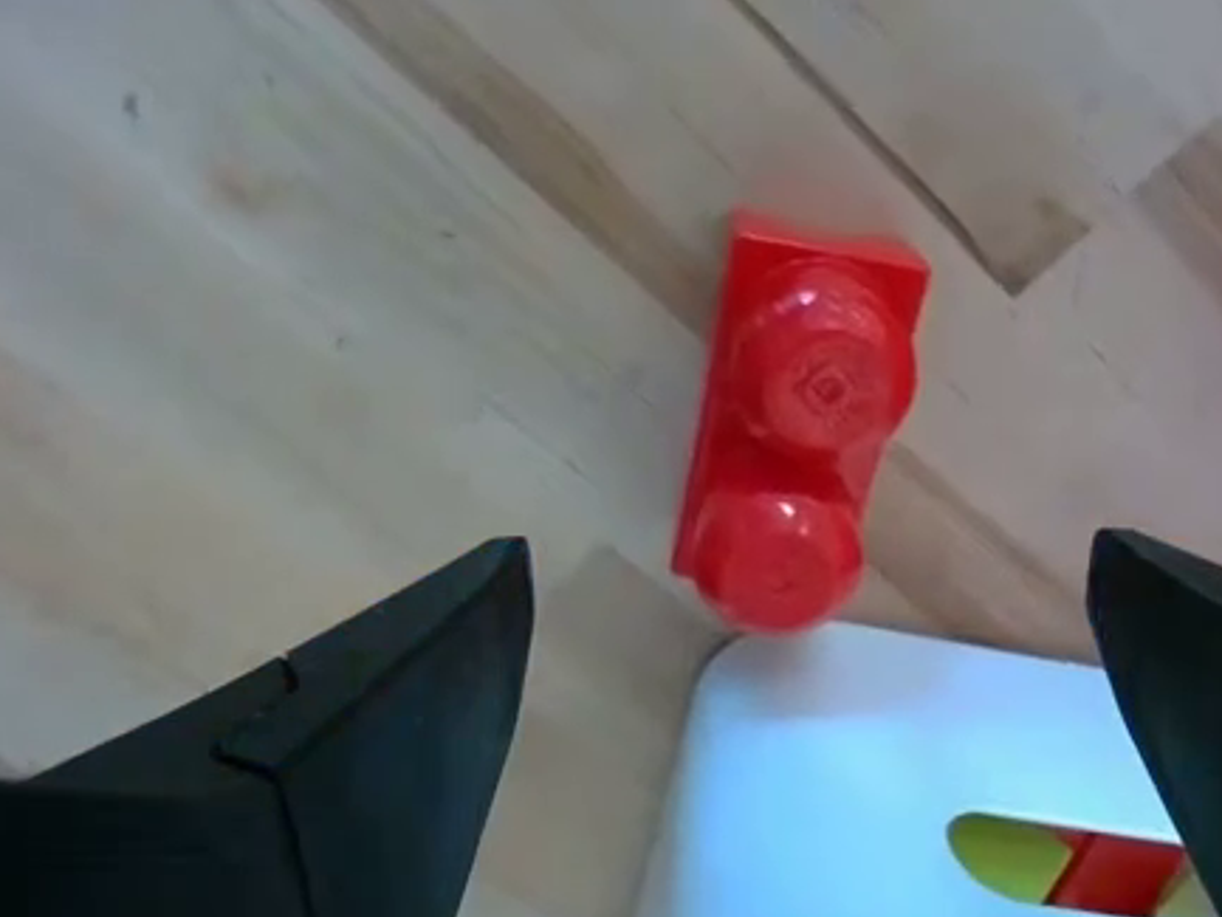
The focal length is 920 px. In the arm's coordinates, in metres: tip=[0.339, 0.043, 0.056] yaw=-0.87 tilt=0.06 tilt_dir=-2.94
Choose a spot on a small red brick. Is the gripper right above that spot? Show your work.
Small red brick: at (805, 418)
Spot straight below the gripper: (822, 462)
Error right in the picture ≈ -0.002 m
Error up in the picture ≈ 0.008 m
Picture right, in the arm's axes = (cos(yaw), sin(yaw)) = (cos(-0.87), sin(-0.87)) = (0.645, -0.764)
Picture up, in the arm's axes = (-sin(yaw), cos(yaw)) = (0.764, 0.645)
Move = error right * picture right + error up * picture up = -0.002 * (0.645, -0.764) + 0.008 * (0.764, 0.645) = (0.005, 0.007) m
Goal = tip + move = (0.339, 0.043) + (0.005, 0.007) = (0.344, 0.050) m
Distance to move = sqrt(0.005^2 + 0.007^2) = 0.009 m
Lined up (within 0.02 m)? 0.009 < 0.02, so yes
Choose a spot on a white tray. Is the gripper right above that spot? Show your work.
White tray: at (977, 802)
Spot straight below the gripper: (822, 462)
Error right in the picture ≈ 0.026 m
Error up in the picture ≈ -0.050 m
Picture right, in the arm's axes = (cos(yaw), sin(yaw)) = (cos(-0.87), sin(-0.87)) = (0.645, -0.764)
Picture up, in the arm's axes = (-sin(yaw), cos(yaw)) = (0.764, 0.645)
Move = error right * picture right + error up * picture up = 0.026 * (0.645, -0.764) + (-0.050) * (0.764, 0.645) = (-0.021, -0.052) m
Goal = tip + move = (0.339, 0.043) + (-0.021, -0.052) = (0.318, -0.009) m
Distance to move = sqrt((-0.021)^2 + (-0.052)^2) = 0.056 m
Lined up (within 0.02 m)? 0.056 >= 0.02, so no
